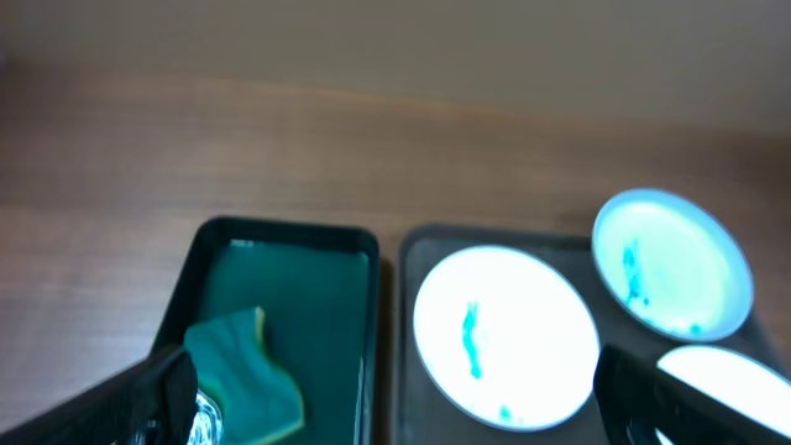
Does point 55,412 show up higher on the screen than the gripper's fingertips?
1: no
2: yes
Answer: 1: no
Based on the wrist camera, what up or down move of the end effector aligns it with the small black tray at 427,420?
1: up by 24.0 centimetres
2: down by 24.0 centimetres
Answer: 2: down by 24.0 centimetres
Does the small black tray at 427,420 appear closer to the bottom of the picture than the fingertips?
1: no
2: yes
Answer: 2: yes
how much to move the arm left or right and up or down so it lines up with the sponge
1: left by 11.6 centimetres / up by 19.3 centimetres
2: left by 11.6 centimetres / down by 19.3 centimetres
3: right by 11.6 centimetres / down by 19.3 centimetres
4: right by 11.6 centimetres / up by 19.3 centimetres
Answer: 2: left by 11.6 centimetres / down by 19.3 centimetres
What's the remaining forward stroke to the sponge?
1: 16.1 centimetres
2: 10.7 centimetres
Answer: 1: 16.1 centimetres
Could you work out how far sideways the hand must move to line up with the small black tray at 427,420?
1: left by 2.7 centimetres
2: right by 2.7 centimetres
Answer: 2: right by 2.7 centimetres
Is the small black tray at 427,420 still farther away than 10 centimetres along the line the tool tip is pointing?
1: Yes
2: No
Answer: 1: Yes
